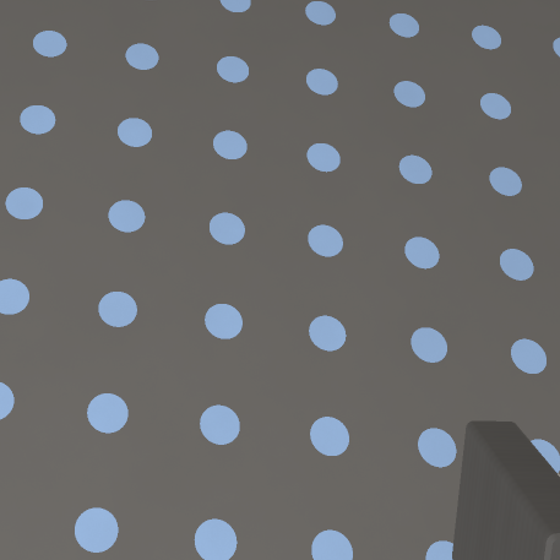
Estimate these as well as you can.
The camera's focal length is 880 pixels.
[request] How far do the fingertips need to slide left or right to match up with the spot at pixel [433, 218]?
(1) 15.6 cm right
(2) 15.6 cm left
[reply] 1
[request] How far do the fingertips need to slide left or right to match up with the spot at pixel [218, 143]?
(1) 2.8 cm left
(2) 2.8 cm right
[reply] 2
[request] How far past the fingertips, in the pointing direction, is the spot at pixel [433, 218]?
(1) 68.2 cm
(2) 40.1 cm
[reply] 2
[request] Would the spot at pixel [218, 143] remain out ahead of the end effector after it moves 50 cm forward?
(1) Yes
(2) No
[reply] 2
